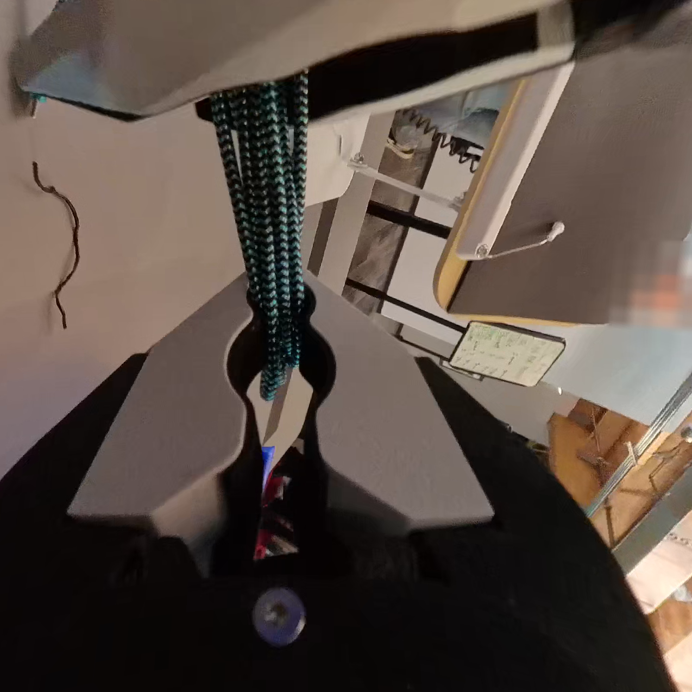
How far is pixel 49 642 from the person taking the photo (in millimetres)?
45

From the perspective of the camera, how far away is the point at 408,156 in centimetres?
345.3

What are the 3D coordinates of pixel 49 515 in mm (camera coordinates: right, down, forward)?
(-43, 24, 60)

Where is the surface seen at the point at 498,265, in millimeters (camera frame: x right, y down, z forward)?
(135, -75, 418)

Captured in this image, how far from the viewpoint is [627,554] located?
3.723 meters

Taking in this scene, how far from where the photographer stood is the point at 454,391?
0.091m

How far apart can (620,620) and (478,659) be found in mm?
21

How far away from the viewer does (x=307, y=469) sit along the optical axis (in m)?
2.941

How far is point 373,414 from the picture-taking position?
0.083m

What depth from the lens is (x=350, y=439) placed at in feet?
0.255

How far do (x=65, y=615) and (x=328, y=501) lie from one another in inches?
1.53

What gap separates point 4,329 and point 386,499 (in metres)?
0.203

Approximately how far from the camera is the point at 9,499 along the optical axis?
6.1 cm

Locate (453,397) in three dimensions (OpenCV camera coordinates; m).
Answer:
(0.020, 0.009, 0.089)

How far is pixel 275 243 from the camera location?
0.337ft

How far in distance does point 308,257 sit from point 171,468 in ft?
1.517
